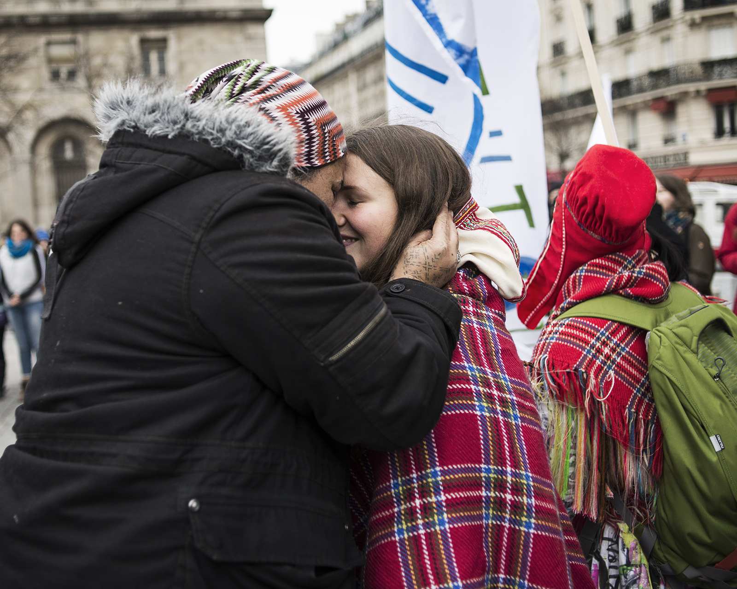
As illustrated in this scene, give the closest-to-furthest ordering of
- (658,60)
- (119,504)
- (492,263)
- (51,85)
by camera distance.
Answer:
(119,504) → (492,263) → (51,85) → (658,60)

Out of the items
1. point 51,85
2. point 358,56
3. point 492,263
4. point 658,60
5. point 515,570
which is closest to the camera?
point 515,570

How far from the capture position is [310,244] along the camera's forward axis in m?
1.11

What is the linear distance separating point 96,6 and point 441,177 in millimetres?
28950

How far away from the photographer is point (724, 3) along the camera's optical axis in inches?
1109

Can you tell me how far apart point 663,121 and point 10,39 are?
27.7m

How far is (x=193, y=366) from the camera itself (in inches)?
43.6

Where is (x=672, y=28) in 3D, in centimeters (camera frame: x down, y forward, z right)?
(-1263, 2992, 1440)

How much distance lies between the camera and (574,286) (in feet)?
6.58

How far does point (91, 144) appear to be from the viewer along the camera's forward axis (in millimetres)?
24016

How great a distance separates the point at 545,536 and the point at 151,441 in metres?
0.86

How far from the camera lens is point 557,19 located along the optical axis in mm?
33688

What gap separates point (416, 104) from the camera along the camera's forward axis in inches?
127

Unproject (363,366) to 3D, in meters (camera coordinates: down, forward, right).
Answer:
(0.12, 1.08, -0.01)

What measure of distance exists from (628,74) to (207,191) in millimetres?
35700

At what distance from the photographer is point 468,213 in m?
1.75

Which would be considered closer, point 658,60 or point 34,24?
point 34,24

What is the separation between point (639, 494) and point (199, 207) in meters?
1.51

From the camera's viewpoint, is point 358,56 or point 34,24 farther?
point 358,56

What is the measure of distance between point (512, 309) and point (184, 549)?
245cm

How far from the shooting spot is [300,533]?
1111 mm

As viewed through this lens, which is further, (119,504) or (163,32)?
(163,32)

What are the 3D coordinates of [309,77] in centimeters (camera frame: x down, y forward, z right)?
(-2351, 6819, -639)
